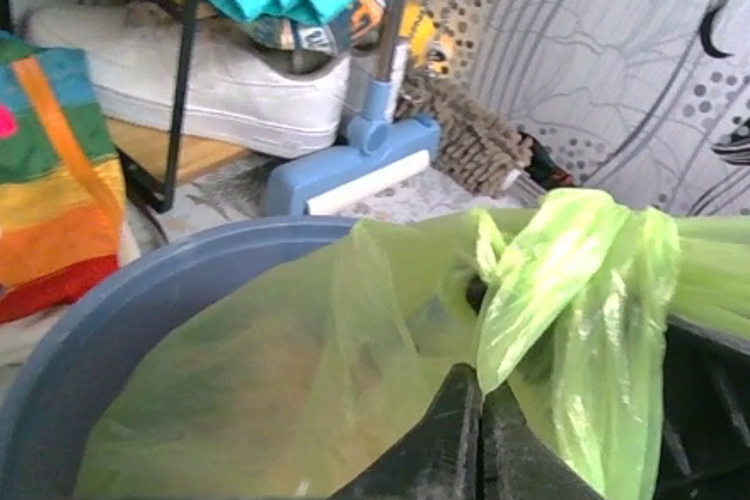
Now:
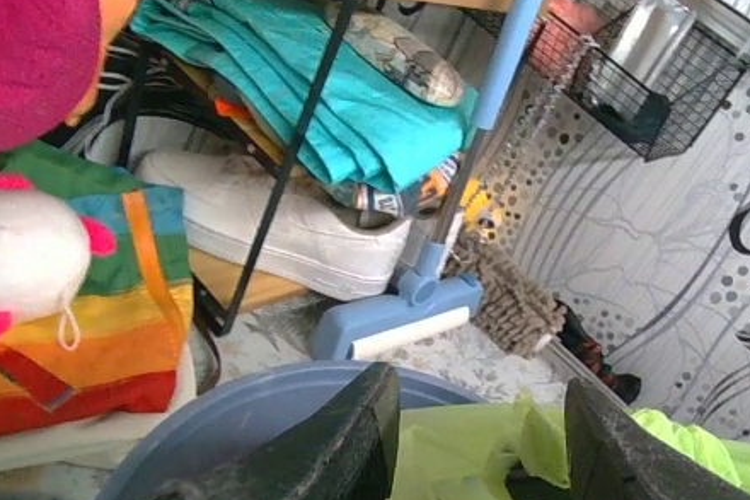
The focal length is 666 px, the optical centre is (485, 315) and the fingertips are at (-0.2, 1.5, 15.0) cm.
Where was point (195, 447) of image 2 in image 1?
[121, 330]
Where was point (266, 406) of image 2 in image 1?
[197, 277]
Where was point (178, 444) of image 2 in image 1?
[96, 330]
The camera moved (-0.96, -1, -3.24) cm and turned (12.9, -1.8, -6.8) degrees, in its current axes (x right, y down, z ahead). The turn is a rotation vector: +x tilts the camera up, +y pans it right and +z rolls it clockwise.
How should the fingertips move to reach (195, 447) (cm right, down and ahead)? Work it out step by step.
Match in image 1: (121, 330)
Lens distortion: small
Without the rotation = (121, 330) rotated by (-12.9, 1.8, 6.8) degrees = (131, 438)
Parallax in x = 131 - 195 = -64 px
Pixels from centre = 131 - 485 = -354 px
Depth = (focal length * move right - pixels from centre * move ahead) / parallax = (666 * (-0.96) - (-354) * (-3.24)) / (-64) = (-639.36 - 1146.96) / (-64) = -1786.32 / (-64) = 27.9 cm
Right of the camera = (x - centre x) * depth / focal length = (195 - 485) * 27.9 / 666 = -12.1 cm
Down from the camera = (y - centre y) * depth / focal length = (447 - 315) * 27.9 / 666 = 5.5 cm
Offset = (right, down, depth) - fingertips = (-12.1, 5.5, 27.9) - (-0.2, 1.5, 15.0) = (-11.9, 4.0, 12.9) cm
Would the fingertips close on that exact spot? no
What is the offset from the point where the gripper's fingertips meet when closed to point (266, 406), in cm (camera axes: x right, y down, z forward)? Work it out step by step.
Match in image 1: (197, 277)
Lens distortion: small
Without the rotation = (197, 277) rotated by (-12.9, 1.8, 6.8) degrees = (217, 394)
Parallax in x = 217 - 266 = -49 px
Pixels from centre = 217 - 485 = -268 px
Depth = (focal length * move right - pixels from centre * move ahead) / parallax = (666 * (-0.96) - (-268) * (-3.24)) / (-49) = (-639.36 - 868.32) / (-49) = -1507.68 / (-49) = 30.8 cm
Right of the camera = (x - centre x) * depth / focal length = (266 - 485) * 30.8 / 666 = -10.1 cm
Down from the camera = (y - centre y) * depth / focal length = (406 - 315) * 30.8 / 666 = 4.2 cm
Offset = (right, down, depth) - fingertips = (-10.1, 4.2, 30.8) - (-0.2, 1.5, 15.0) = (-9.9, 2.7, 15.8) cm
Would the fingertips close on that exact spot? no
